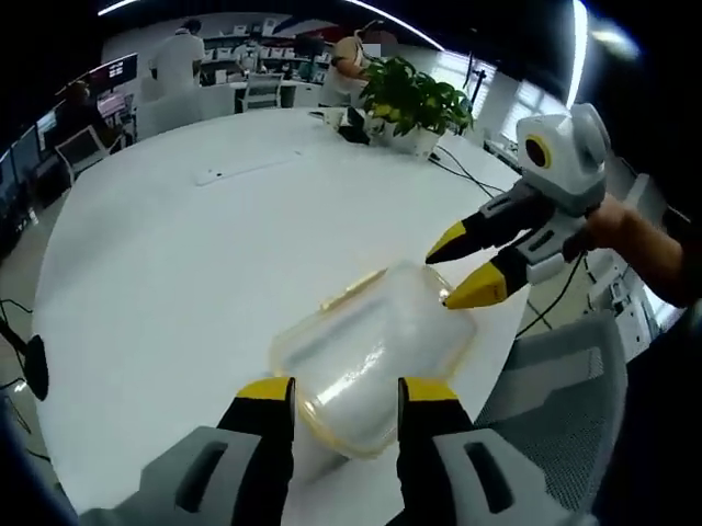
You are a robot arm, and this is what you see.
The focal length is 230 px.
Operator: Distance of the spot at [167, 261] from the lens?
Robot: I'd say 9.6 inches.
Operator: depth of the potted plant near [411, 101] relative to the white round table near [166, 275], how much more
Robot: by 11.9 inches
Operator: Give me the range from the camera to the flat strip near [247, 167].
Robot: I'd say 17.0 inches.
